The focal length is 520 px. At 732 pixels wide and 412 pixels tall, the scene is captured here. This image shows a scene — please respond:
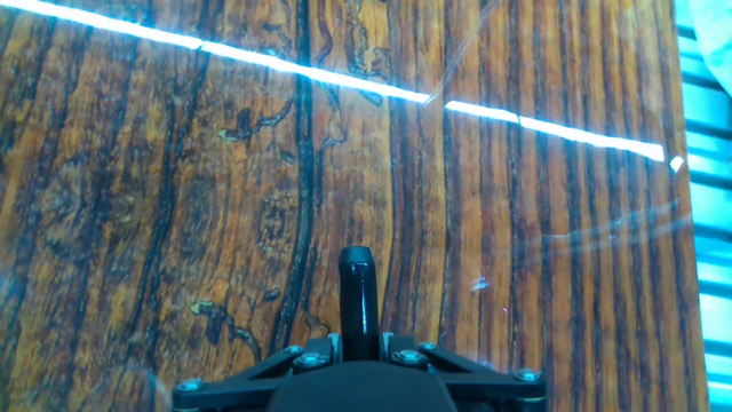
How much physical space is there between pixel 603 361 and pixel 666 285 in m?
0.071

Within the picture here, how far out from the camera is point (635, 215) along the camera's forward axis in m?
0.359

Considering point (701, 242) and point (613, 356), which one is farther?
point (701, 242)

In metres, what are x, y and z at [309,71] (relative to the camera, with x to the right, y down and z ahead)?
(-0.040, -0.086, 0.341)

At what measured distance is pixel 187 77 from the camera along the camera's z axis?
325 millimetres

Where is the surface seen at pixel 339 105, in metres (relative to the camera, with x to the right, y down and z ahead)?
(-0.020, -0.063, 0.339)

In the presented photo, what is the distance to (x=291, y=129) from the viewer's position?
1.079 ft

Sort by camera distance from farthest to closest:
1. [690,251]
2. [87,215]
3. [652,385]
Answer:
1. [690,251]
2. [652,385]
3. [87,215]

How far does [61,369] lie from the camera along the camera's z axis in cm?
27.4

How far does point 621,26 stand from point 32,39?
40.6 centimetres

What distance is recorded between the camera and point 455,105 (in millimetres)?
354

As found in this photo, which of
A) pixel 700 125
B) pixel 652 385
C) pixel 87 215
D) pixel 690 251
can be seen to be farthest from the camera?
pixel 700 125

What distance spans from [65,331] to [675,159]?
409 mm

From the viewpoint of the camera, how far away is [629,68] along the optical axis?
0.388 meters

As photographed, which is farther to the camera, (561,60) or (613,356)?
(561,60)

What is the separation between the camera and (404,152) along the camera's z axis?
1.114ft

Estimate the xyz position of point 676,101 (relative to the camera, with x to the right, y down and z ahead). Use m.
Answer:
(0.230, -0.075, 0.389)

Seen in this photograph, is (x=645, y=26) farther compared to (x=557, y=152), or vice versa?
(x=645, y=26)

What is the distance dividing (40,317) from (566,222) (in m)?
0.320

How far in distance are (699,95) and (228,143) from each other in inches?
13.73

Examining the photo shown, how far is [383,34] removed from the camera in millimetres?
357

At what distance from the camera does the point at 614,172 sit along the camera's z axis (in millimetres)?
364

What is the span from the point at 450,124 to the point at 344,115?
0.236 feet
